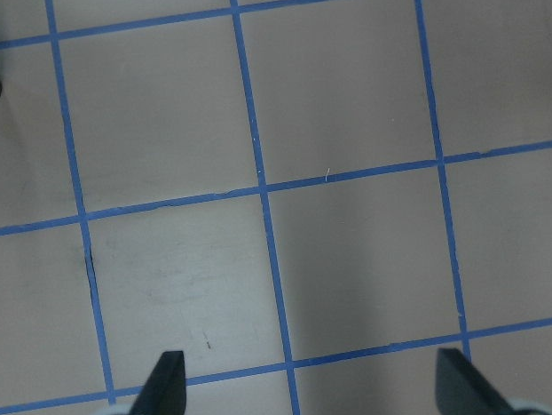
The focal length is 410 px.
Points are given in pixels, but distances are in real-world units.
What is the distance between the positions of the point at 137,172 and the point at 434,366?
0.476 metres

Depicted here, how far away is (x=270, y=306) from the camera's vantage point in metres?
0.549

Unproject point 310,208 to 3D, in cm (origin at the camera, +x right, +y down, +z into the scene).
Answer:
(4.6, 0.1, 54.8)

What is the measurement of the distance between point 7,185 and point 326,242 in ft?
1.402

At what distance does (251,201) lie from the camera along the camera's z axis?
1.795 ft

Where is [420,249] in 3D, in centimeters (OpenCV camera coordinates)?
(19.4, 5.6, 55.2)

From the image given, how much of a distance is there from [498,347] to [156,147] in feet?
1.750

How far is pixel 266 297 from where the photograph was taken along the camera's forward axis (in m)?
0.548

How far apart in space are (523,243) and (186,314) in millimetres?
464

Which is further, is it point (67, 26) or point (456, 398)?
point (67, 26)

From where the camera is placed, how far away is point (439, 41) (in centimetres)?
55.0

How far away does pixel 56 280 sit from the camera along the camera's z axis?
0.542 metres

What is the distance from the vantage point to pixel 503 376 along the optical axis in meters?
0.555

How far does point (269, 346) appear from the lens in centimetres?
54.9

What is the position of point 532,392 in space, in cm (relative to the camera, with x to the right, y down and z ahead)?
(35.2, 25.3, 55.6)

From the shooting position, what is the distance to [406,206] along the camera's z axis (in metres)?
0.551

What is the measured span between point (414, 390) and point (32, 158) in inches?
23.44

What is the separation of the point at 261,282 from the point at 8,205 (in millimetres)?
348

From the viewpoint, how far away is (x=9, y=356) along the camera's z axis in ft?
1.776

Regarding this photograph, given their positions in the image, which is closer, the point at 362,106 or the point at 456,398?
the point at 456,398
